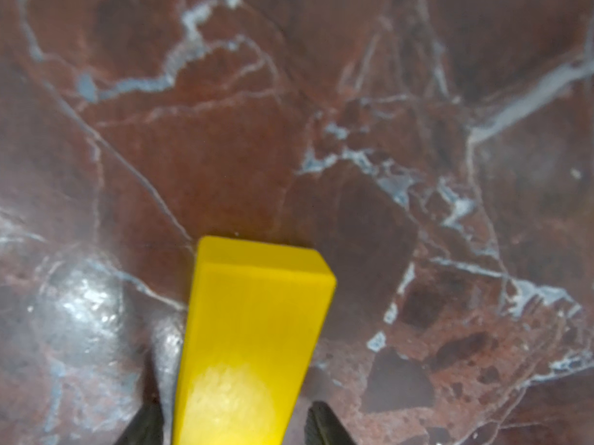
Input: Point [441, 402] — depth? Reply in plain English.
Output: The camera sees point [441, 402] at a depth of 119 mm.
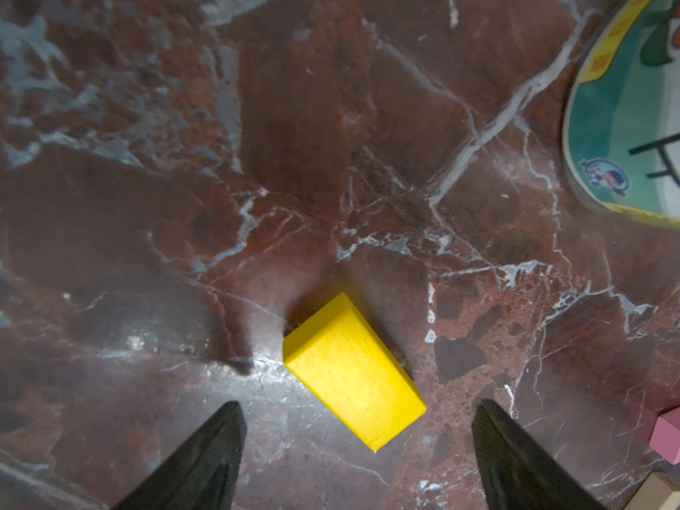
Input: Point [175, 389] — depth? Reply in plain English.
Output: The camera sees point [175, 389] at a depth of 108 mm.
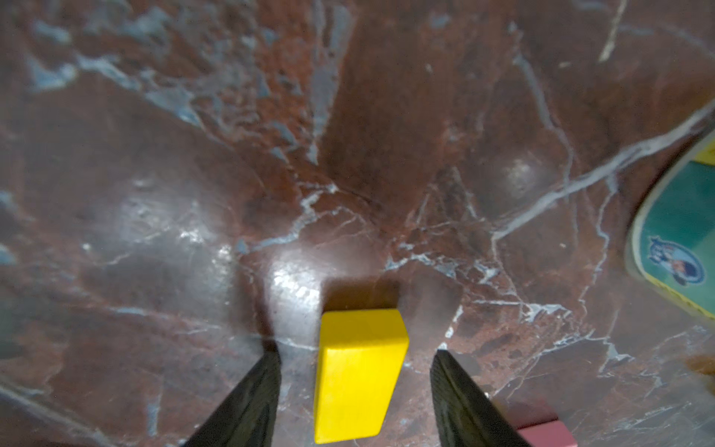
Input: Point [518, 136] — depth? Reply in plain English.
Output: The camera sees point [518, 136] at a depth of 71 mm.
